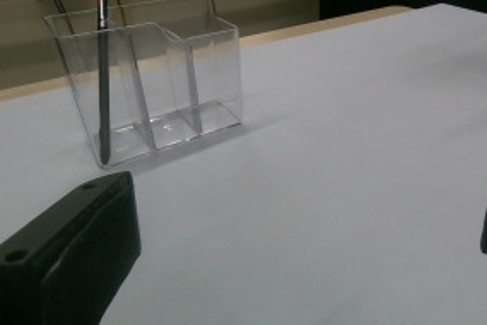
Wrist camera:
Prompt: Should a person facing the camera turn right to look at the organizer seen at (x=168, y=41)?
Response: yes

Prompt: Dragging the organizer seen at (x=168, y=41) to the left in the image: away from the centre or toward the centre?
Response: away from the centre

